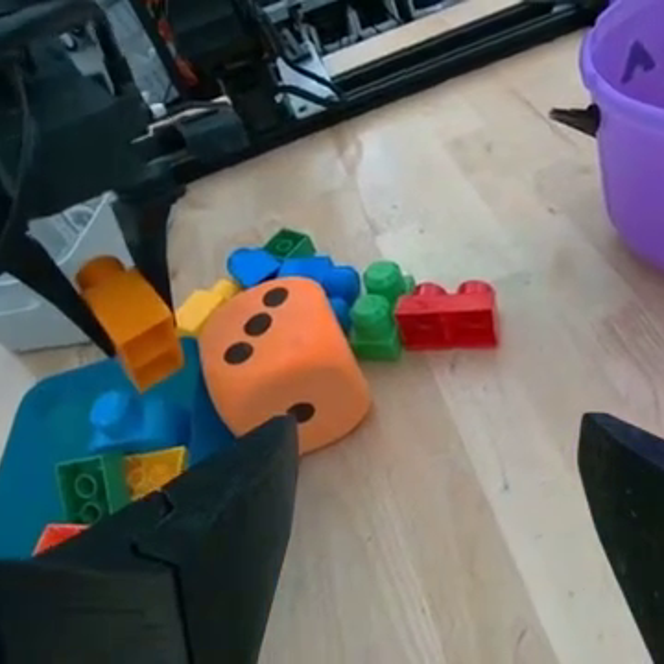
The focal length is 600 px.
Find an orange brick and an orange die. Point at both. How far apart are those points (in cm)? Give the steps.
Orange brick: pixel (131, 320), depth: about 29.9 cm
Orange die: pixel (279, 360), depth: about 31.9 cm
Difference across the image: about 7.4 cm
Depth difference = 31.9 - 29.9 = 2.0 cm
Distance = sqrt(difference across the image^2 + depth difference^2) = sqrt(7.4^2 + 2.0^2) = 7.7 cm
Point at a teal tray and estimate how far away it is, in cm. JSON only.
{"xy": [28, 463], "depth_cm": 35.8}
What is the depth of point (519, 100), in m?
0.572
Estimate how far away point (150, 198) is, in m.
0.293
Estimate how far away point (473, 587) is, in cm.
28.9
